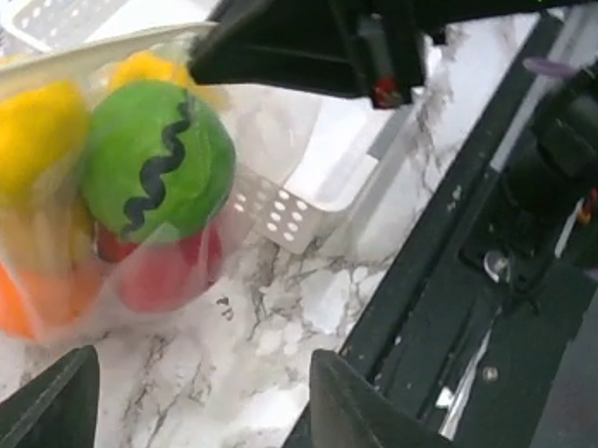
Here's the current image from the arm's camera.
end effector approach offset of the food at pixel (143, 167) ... 15.3 centimetres
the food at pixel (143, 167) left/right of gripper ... left
